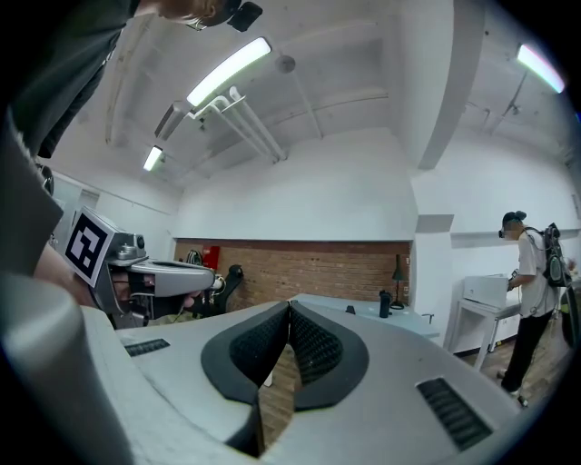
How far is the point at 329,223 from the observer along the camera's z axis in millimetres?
1563

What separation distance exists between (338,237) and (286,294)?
99.4cm

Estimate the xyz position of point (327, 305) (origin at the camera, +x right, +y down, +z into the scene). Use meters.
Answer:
(0.338, 0.691, 1.179)

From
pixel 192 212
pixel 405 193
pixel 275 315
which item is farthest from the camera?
pixel 192 212

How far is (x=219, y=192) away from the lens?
110.82 inches

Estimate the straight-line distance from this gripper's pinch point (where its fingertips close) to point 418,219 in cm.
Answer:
149.0

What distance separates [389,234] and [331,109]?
5.819 feet

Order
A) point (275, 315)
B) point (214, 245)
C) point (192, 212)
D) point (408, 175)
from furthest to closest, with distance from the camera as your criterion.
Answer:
1. point (192, 212)
2. point (214, 245)
3. point (408, 175)
4. point (275, 315)

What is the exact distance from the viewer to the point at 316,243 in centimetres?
171.7

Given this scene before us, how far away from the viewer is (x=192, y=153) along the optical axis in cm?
244.6

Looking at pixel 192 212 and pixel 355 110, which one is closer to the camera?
pixel 355 110

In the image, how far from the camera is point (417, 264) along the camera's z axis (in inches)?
40.02

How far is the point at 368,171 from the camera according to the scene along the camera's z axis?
1.489m

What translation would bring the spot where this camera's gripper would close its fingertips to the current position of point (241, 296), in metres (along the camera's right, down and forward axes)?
(-0.787, 0.993, 1.934)

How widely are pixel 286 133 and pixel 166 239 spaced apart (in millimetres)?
4548

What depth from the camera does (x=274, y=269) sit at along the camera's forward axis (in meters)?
1.896

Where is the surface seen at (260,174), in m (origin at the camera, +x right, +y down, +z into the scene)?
(-0.551, -1.015, 2.318)

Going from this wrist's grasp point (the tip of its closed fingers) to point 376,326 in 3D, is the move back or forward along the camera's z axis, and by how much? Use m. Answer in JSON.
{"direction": "back", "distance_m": 0.041}

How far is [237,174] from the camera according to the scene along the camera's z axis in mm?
2656

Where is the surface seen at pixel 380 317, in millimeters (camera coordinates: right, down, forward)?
(677, 647, 834)

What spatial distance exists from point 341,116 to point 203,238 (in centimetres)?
335.9

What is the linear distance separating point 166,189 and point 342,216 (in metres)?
5.262

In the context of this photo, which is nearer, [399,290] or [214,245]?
[399,290]

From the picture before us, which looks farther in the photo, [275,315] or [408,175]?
[408,175]

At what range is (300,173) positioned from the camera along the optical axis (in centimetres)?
193.6

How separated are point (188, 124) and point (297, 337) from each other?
313.3 centimetres

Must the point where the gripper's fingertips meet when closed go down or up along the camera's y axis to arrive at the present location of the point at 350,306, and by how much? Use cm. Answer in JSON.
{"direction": "down", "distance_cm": 55.7}
